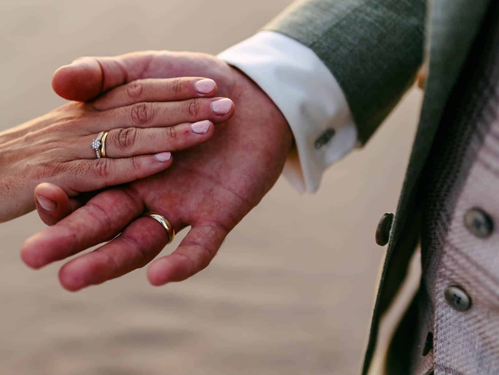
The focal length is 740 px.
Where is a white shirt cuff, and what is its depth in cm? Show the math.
Pixel: (299, 102)
Edges: (261, 32), (333, 163)
Size in pixels = sqrt((333 - 261)^2 + (163 - 32)^2) = 149 px
Physical size: about 9.4 cm
Depth = focal length * physical size / size in pixels = 740 * 9.4 / 149 = 46.7 cm
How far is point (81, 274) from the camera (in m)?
0.35
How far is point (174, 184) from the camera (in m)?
0.45
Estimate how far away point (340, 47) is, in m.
0.45
